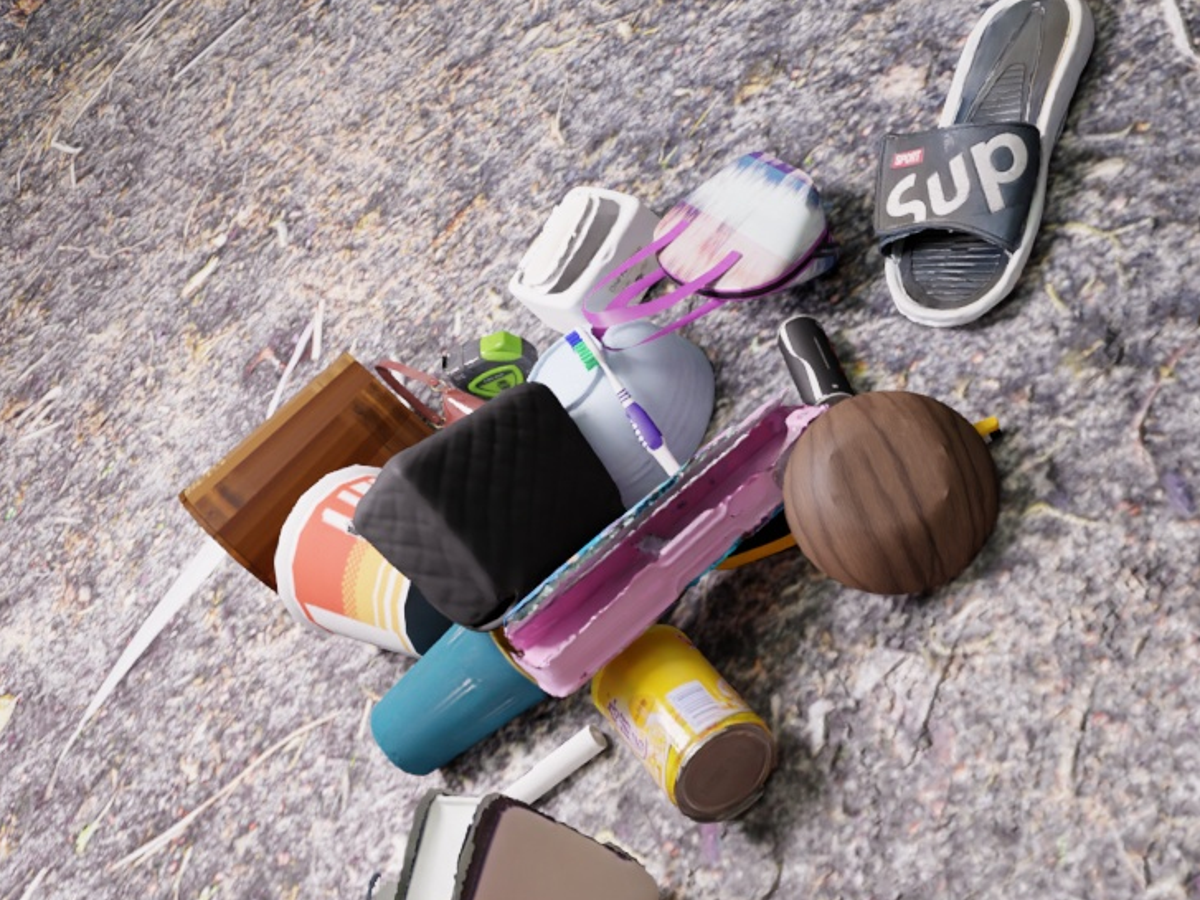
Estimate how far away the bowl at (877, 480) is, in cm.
83.3
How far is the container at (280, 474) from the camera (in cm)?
117.8
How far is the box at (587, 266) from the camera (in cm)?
114.0
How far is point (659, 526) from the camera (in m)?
0.855
